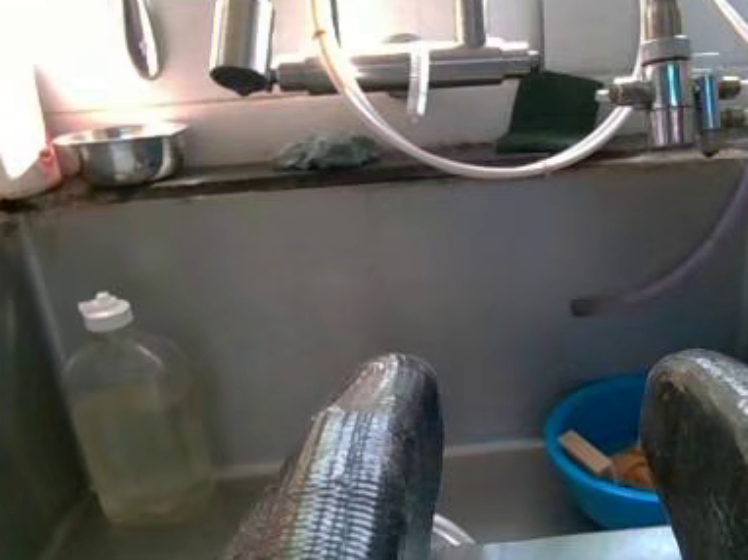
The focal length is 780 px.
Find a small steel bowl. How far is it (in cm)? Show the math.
Pixel: (120, 155)
Endpoints: (59, 162), (184, 150)
Span in pixels = √((184 − 59)² + (162 − 150)²) = 126 px
Physical span ≈ 8.5 cm
Depth = focal length × physical span ÷ span in pixels = 780 × 8.5 ÷ 126 = 52.6 cm
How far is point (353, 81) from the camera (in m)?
0.515
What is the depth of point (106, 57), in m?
0.568
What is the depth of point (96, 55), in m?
0.567
